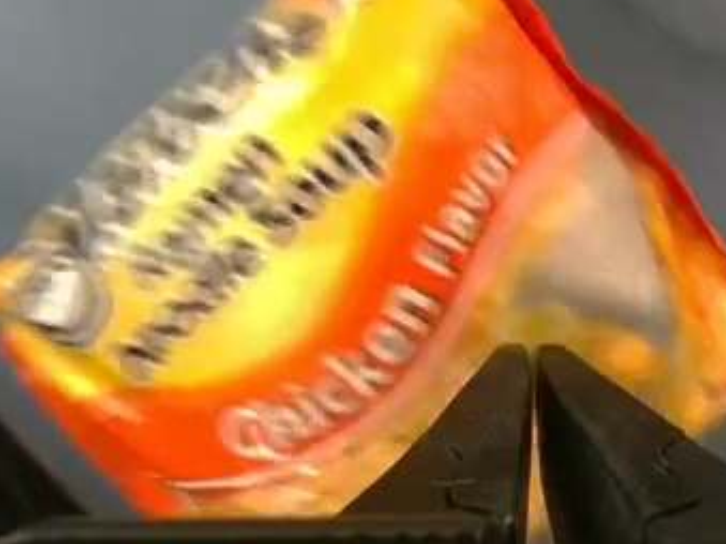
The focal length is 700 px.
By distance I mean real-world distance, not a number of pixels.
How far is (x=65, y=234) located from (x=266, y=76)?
4.8 cm

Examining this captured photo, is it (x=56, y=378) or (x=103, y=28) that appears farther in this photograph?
(x=103, y=28)

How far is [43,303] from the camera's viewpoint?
0.136m

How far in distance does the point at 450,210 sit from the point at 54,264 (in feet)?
0.240

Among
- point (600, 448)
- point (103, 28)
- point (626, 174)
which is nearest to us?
point (600, 448)

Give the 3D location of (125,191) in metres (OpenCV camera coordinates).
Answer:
(-0.041, -0.014, 0.129)

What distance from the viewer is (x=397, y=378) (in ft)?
0.395

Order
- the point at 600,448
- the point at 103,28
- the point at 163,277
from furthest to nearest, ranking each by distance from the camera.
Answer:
the point at 103,28 → the point at 163,277 → the point at 600,448

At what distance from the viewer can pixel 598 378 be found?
0.088m

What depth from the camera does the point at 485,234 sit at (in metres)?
0.115

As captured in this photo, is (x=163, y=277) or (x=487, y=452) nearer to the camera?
(x=487, y=452)

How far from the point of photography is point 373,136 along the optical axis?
0.116 metres

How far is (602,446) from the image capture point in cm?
6.9

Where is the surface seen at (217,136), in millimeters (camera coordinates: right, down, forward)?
(-24, -23, 123)

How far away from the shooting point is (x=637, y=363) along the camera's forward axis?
111mm

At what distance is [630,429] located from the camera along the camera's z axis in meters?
0.072

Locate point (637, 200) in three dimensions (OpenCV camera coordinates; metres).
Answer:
(0.045, -0.012, 0.108)

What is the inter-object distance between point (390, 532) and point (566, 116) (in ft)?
0.294

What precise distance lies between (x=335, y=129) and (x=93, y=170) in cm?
8.3

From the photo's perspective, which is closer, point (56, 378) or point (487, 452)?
point (487, 452)

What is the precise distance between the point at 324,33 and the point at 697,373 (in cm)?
8.4

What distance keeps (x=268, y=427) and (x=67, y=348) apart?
40 millimetres

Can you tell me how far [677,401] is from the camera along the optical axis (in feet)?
0.361
